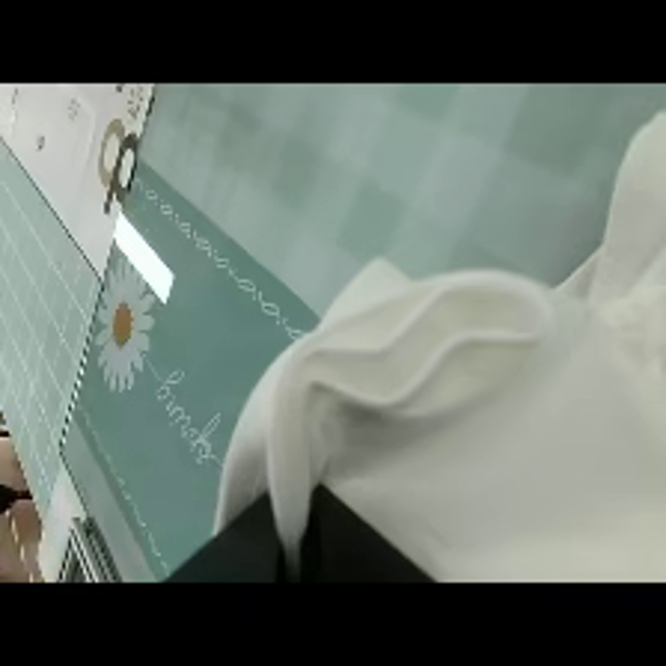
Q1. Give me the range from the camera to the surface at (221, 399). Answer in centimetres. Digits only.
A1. 48.3

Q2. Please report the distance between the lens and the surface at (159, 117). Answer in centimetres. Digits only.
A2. 58.9

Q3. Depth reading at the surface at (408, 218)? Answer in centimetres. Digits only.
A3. 34.3

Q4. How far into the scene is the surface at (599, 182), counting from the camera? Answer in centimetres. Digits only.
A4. 26.1

